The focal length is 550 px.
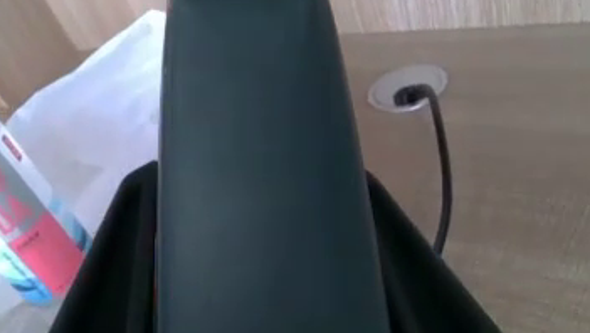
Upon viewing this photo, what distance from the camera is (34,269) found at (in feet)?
0.970

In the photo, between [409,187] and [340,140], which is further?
[409,187]

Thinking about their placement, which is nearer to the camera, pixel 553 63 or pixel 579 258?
pixel 579 258

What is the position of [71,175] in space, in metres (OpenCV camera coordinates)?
(-0.157, 0.006, 0.366)

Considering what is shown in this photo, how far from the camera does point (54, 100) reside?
1.091 feet

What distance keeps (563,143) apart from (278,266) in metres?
0.303

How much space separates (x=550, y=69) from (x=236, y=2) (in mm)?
339

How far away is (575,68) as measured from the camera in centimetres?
38.5

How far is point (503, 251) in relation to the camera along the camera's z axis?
0.297m

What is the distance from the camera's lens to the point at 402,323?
0.084 m

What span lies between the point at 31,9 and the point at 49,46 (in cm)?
5.5

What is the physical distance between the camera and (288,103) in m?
0.092

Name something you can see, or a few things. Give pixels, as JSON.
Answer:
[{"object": "scanner cable", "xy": [441, 162]}]

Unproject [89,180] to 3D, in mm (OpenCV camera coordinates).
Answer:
(-148, 10, 379)

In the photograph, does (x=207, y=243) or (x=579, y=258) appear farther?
(x=579, y=258)

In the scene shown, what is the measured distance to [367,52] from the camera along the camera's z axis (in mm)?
491

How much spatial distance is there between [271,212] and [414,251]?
30 millimetres

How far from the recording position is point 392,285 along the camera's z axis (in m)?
0.091
